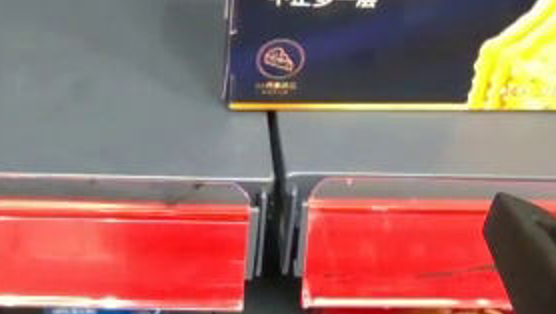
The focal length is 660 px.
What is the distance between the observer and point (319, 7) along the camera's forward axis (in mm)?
222

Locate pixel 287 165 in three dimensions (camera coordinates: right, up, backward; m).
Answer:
(0.002, -0.003, -0.231)

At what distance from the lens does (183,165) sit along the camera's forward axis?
22.8 cm

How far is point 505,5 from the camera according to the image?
22.8 cm

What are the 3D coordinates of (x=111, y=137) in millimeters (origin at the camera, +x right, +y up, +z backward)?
(-61, 7, -234)

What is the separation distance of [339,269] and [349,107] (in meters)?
0.06

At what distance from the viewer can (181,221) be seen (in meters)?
0.22

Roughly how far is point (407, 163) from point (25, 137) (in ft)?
0.45

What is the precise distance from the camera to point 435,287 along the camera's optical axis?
0.24m

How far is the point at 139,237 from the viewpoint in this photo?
21.7 cm

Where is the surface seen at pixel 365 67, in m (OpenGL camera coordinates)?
(0.029, 0.031, -0.240)

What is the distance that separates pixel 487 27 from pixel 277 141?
0.259 ft

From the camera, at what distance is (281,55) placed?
0.23 m

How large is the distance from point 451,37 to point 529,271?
13.6 centimetres

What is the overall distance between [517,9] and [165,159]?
4.96 inches

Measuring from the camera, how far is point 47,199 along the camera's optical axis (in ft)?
0.71

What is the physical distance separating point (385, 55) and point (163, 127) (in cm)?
8.2

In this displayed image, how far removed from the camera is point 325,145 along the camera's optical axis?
0.24 meters
